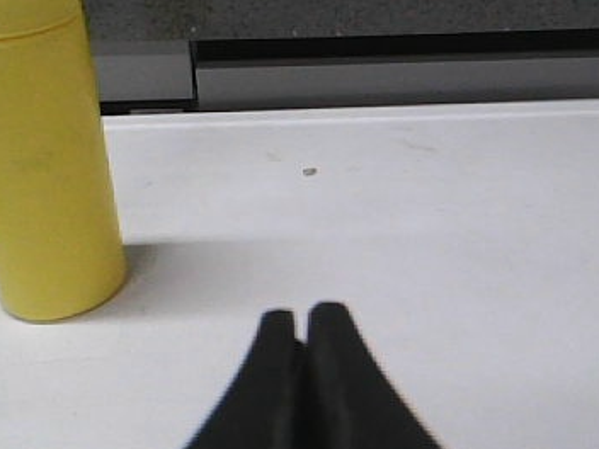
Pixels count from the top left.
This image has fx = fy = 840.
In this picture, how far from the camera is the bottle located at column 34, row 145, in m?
0.354 metres
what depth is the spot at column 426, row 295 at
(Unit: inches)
16.4 inches
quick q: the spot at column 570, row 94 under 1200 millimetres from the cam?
yep
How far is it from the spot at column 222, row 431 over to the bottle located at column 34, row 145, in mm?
294 millimetres
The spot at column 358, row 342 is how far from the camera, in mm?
101 millimetres
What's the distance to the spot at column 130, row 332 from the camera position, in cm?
40.1 centimetres
